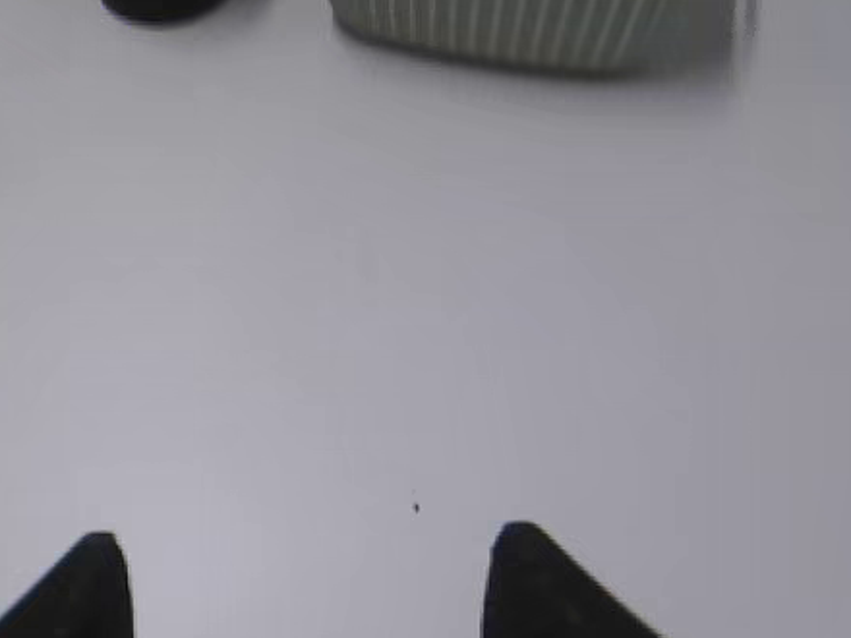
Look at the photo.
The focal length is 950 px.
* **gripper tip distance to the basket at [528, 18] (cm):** 39
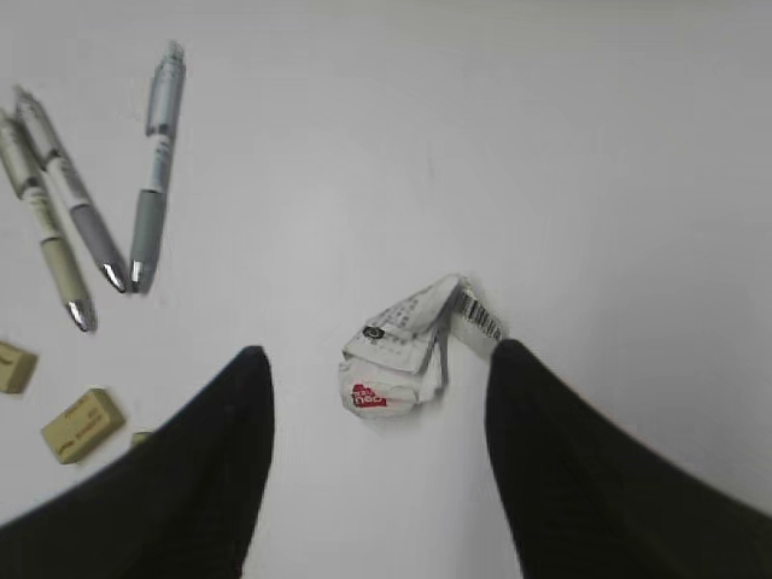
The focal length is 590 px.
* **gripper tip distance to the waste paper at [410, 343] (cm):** 15
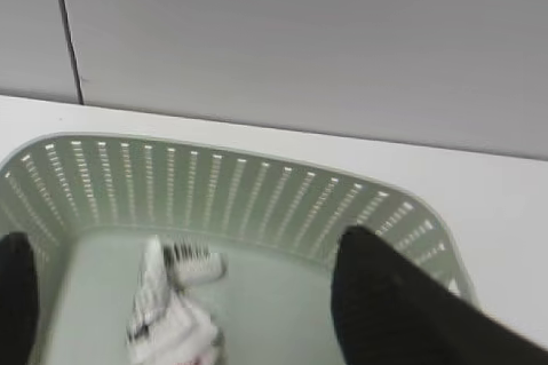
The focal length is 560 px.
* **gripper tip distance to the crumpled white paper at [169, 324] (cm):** 16
